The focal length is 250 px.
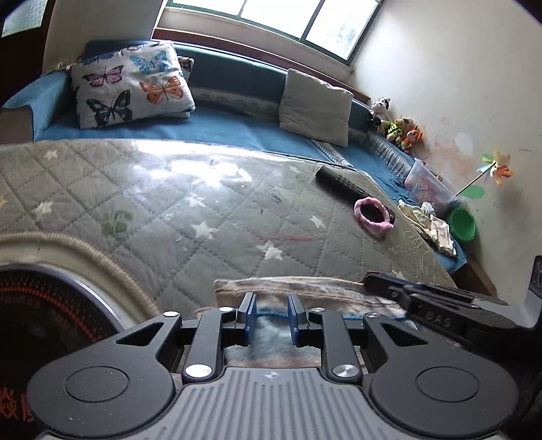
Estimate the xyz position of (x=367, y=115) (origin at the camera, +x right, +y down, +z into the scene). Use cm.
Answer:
(84.3, -109.6, 194.2)

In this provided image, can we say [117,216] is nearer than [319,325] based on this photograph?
No

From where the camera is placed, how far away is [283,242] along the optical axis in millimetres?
281

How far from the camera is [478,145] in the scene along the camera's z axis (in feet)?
4.35

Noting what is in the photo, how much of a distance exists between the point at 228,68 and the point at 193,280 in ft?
5.27

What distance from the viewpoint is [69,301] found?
14.3 cm

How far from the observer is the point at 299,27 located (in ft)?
6.24

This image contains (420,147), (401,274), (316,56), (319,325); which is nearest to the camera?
(319,325)

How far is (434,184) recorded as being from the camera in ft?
4.85

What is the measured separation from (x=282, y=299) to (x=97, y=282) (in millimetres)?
149

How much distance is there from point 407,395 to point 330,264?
24.3cm

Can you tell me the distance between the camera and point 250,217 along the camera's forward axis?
289 mm

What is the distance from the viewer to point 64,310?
0.447 feet

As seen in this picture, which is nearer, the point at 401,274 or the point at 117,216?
the point at 117,216

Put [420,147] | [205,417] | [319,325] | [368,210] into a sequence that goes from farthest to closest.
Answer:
1. [420,147]
2. [368,210]
3. [319,325]
4. [205,417]

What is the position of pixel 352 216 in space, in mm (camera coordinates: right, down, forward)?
(126, -35, 389)

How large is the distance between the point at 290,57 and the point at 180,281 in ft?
8.50

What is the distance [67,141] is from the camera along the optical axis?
0.833ft

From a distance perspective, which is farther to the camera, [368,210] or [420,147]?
[420,147]

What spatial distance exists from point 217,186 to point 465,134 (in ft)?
6.74

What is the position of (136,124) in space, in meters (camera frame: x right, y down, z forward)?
(-0.640, -0.536, 0.970)

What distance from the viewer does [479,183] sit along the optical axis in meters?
1.28

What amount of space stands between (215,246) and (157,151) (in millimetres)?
183
